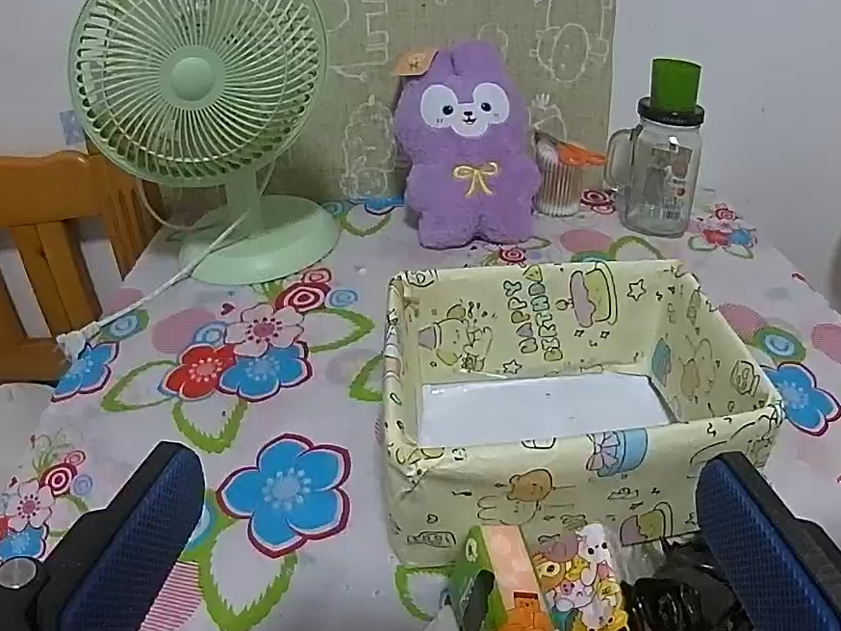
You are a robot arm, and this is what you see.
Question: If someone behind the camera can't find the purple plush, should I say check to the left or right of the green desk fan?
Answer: right

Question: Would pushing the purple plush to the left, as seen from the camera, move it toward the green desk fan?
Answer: yes

